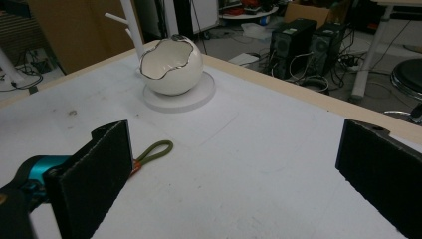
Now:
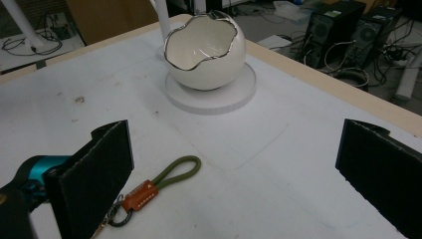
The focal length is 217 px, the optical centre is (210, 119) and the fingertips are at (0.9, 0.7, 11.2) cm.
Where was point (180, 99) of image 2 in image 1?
[155, 103]
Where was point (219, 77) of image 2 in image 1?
[184, 82]
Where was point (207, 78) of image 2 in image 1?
[174, 84]
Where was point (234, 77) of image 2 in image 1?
[196, 82]
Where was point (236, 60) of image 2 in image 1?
[195, 69]
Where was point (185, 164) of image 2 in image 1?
[161, 146]
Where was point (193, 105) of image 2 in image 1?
[165, 106]
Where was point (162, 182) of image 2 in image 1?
[144, 159]
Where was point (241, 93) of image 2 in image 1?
[202, 94]
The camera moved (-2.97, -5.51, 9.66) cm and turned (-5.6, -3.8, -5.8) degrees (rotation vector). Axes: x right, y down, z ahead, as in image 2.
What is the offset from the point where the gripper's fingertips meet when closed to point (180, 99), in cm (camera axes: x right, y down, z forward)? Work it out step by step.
Same point in image 1: (155, 103)
Lens distortion: small
Corrected for the turn = (155, 103) rotated by (5.6, 3.8, 5.8) degrees = (172, 77)
Parallax in y = 77 - 99 = -22 px
Pixels from centre = 77 - 119 = -42 px
Depth = (focal length · move down - pixels from centre · move ahead) / parallax = (217 · (-5.51) - (-42) · 9.66) / (-22) = (-1195.67 - (-405.72)) / (-22) = -789.95 / (-22) = 35.9 cm
Right of the camera = (x - centre x) · depth / focal length = (180 - 210) · 35.9 / 217 = -5.0 cm
Down from the camera = (y - centre y) · depth / focal length = (99 - 119) · 35.9 / 217 = -3.3 cm
From the fingertips = (right, down, depth) - fingertips = (-5.0, -3.3, 35.9) - (0.9, 0.7, 11.2) = (-5.9, -4.0, 24.7) cm
If I closed now, would that point be between the fingertips? no
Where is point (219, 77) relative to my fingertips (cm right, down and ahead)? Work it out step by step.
Same point in image 1: (184, 82)
Lens distortion: small
Corrected for the turn = (184, 82) rotated by (5.6, 3.8, 5.8) degrees = (203, 58)
Parallax in y = 58 - 77 = -19 px
Pixels from centre = 58 - 119 = -61 px
Depth = (focal length · move down - pixels from centre · move ahead) / parallax = (217 · (-5.51) - (-61) · 9.66) / (-19) = (-1195.67 - (-589.26)) / (-19) = -606.41 / (-19) = 31.9 cm
Right of the camera = (x - centre x) · depth / focal length = (219 - 210) · 31.9 / 217 = 1.3 cm
Down from the camera = (y - centre y) · depth / focal length = (77 - 119) · 31.9 / 217 = -6.2 cm
From the fingertips = (right, down, depth) - fingertips = (1.3, -6.2, 31.9) - (0.9, 0.7, 11.2) = (0.4, -6.9, 20.7) cm
If I closed now, would that point be between the fingertips? no
